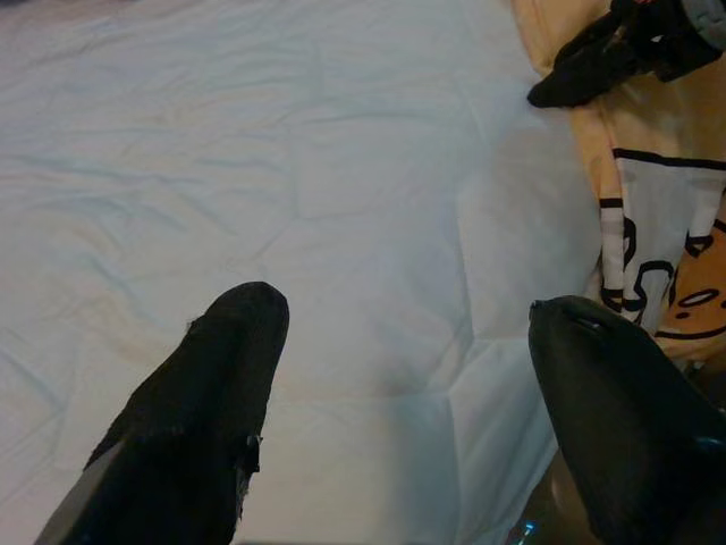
Does the gap between the lens and the spot at [537, 139] exceed 20cm?
yes
Tell me how far it is between the spot at [537, 139] and the spot at [313, 39].
roughly 19.2cm
Which lies at a shorter distance from the camera: the spot at [351, 206] or the spot at [313, 39]?
The nearer one is the spot at [351, 206].
I need the depth offset of the spot at [342, 97] relative to the spot at [372, 226], please.
5.0cm, approximately.
The spot at [78, 374] closer than 40cm to the lens?
yes
Guess how far the spot at [404, 103] is from the lens.
The spot at [404, 103] sits about 31.4cm away.
How far are the spot at [342, 97] and the spot at [404, 103] from each other?
They're about 4.6cm apart.
